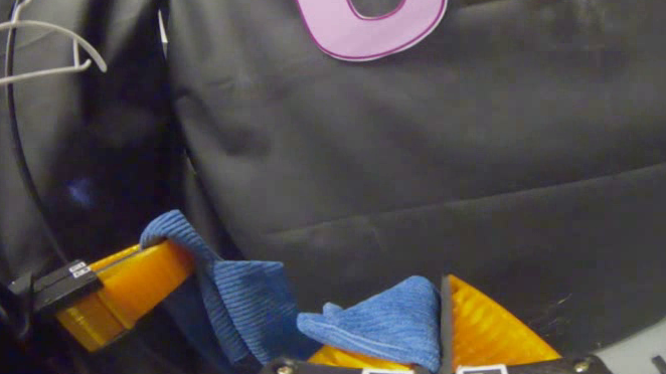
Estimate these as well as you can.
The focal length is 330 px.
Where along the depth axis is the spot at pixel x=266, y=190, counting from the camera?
~61.5 cm

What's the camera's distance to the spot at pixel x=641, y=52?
~28.3 cm

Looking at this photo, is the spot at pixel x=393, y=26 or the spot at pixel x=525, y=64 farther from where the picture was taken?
the spot at pixel x=393, y=26

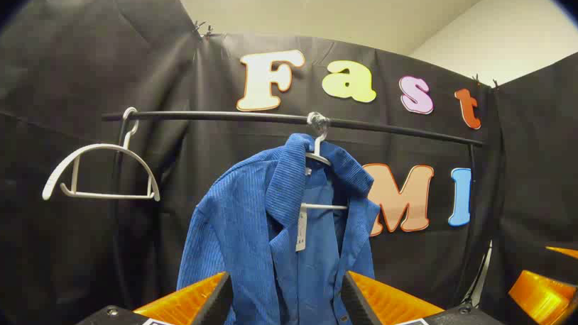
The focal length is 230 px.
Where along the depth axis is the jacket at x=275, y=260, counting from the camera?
~23.7 cm

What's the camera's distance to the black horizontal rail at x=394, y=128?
~43.5 cm

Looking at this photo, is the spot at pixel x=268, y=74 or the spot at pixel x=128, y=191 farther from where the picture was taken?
the spot at pixel x=268, y=74

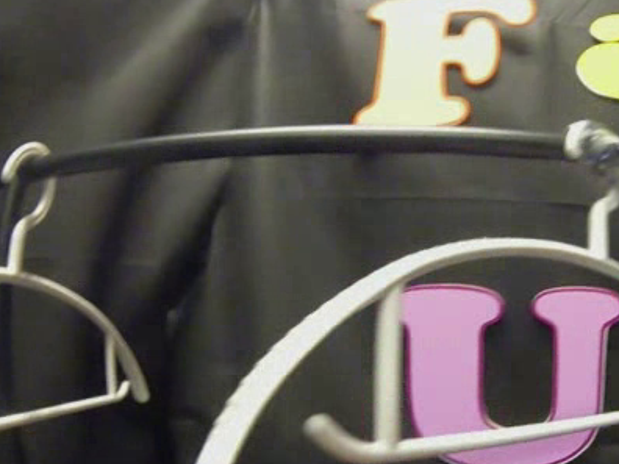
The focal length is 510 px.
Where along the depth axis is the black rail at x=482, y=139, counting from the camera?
~25.7 cm

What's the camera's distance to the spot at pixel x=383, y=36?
~76.6 cm

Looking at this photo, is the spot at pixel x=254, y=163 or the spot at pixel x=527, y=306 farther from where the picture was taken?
the spot at pixel x=254, y=163

